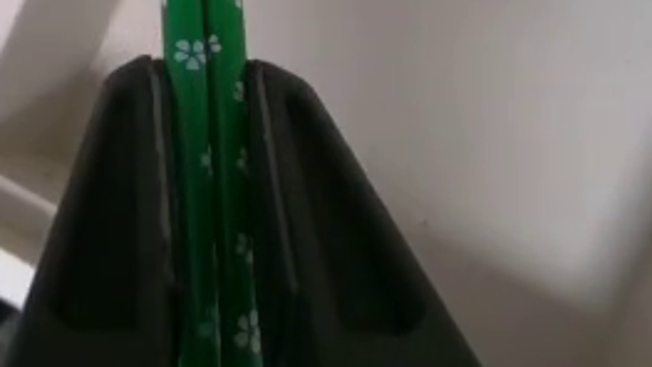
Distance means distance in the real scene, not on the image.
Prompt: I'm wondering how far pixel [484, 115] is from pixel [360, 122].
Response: 67 millimetres

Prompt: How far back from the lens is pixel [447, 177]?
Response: 481 millimetres

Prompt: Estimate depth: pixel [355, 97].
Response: 478 millimetres

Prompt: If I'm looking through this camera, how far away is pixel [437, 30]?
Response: 480 millimetres

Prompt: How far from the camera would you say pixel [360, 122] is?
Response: 478 millimetres

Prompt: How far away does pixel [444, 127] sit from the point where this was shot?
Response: 480 millimetres

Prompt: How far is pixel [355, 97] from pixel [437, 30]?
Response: 60 millimetres

